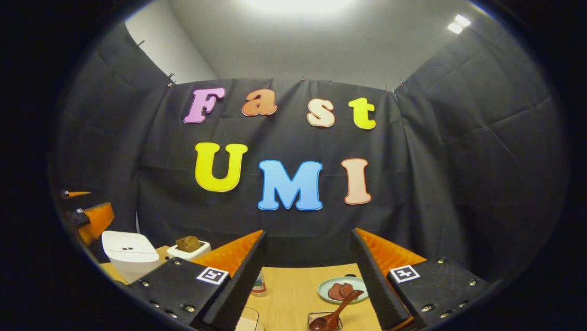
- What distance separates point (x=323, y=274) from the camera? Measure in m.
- 0.615 m.
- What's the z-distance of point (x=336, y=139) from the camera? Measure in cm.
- 103.2 cm.
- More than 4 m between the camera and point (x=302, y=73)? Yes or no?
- No.
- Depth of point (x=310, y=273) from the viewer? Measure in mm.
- 635 mm.
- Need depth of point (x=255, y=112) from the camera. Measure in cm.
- 103.3 cm.
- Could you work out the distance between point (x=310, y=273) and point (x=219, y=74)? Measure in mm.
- 3435 mm.
